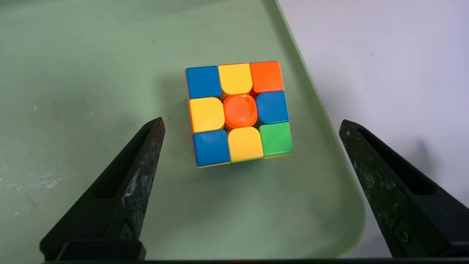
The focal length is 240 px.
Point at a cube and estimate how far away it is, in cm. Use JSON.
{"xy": [239, 113], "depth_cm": 13.2}
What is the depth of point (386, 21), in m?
0.230
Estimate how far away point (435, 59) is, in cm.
23.4
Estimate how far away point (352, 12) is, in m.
0.226
